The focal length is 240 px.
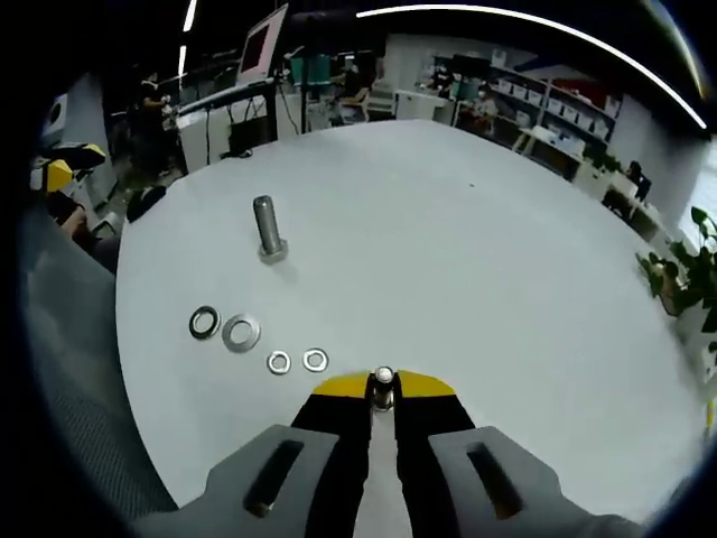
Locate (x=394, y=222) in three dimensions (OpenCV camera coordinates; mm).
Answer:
(26, -57, 295)

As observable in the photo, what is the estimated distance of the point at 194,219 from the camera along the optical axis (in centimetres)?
27.8

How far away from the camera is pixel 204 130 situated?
4.459 feet

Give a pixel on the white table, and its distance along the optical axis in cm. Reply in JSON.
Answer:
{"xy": [471, 247], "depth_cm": 27.5}

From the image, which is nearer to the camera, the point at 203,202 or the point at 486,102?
the point at 203,202

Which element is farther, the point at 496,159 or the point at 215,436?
the point at 496,159

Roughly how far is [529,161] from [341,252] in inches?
33.51

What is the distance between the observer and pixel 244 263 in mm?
225

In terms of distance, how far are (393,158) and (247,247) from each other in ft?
1.177

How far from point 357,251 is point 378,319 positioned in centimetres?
8.5

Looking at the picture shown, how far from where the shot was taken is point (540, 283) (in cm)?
24.2

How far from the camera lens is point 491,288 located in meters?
0.229

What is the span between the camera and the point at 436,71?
3435 mm

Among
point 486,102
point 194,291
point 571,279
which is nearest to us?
point 194,291

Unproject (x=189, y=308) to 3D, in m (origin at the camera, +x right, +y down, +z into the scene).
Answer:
(-0.180, 0.040, 0.178)

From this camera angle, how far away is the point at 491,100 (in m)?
3.213

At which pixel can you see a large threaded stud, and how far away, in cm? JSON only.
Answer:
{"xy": [267, 230], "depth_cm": 20.7}

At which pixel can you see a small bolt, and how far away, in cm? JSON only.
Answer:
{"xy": [384, 379], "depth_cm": 10.9}

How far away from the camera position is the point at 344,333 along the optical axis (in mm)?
182

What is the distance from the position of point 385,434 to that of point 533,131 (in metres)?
3.257
